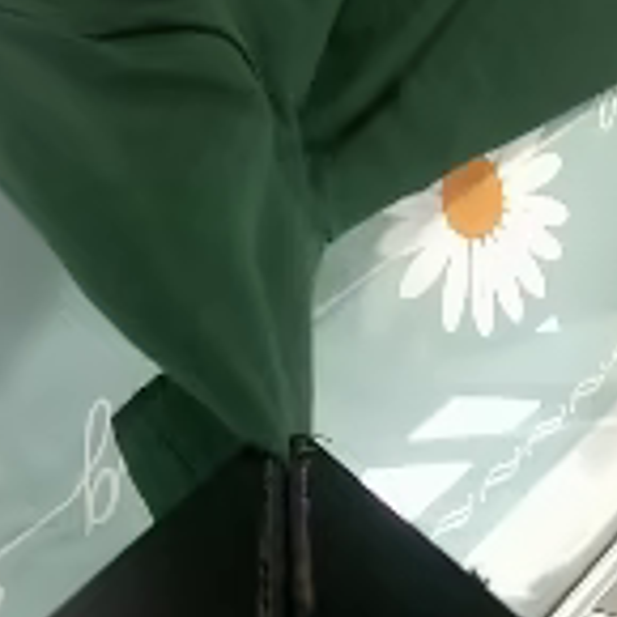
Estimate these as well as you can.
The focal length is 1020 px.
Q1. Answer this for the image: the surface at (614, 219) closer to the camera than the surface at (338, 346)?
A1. no

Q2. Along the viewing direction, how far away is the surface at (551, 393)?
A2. 47.7 cm

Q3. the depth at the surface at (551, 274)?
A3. 47.9 cm

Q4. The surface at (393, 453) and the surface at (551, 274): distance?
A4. 12.3 cm

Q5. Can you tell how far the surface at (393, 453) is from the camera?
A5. 42.1 cm

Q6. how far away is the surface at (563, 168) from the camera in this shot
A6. 48.7 cm

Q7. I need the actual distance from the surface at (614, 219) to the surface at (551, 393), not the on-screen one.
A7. 9.7 cm

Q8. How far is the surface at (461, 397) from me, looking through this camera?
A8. 44.4 cm

